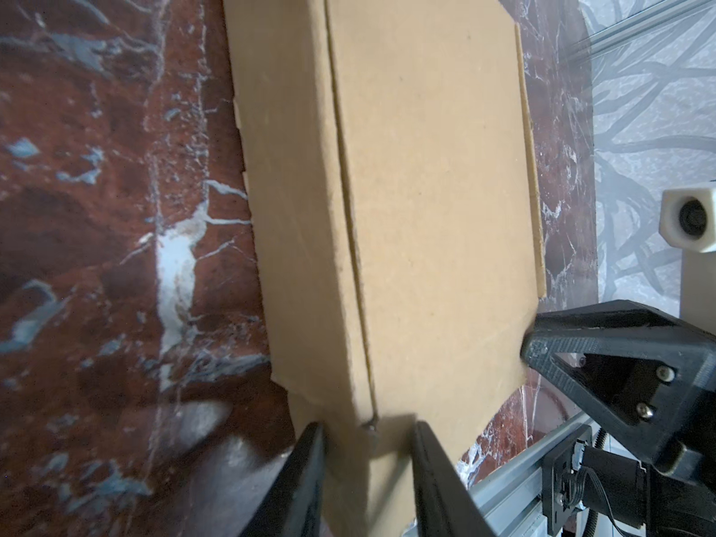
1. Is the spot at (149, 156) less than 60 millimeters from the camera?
no
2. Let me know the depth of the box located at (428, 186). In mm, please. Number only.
102
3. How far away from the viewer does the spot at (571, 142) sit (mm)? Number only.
475
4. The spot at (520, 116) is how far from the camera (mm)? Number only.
166
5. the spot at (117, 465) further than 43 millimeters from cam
yes
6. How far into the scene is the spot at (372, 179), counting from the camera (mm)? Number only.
84
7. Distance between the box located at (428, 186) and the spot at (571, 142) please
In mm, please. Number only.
520
